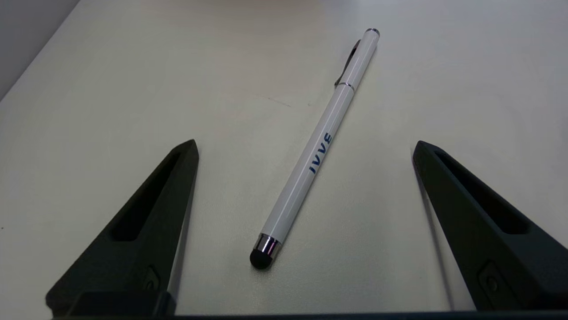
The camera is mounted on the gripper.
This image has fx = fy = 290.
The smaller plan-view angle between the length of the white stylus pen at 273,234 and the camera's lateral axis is 65 deg.
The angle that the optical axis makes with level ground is 60 deg.
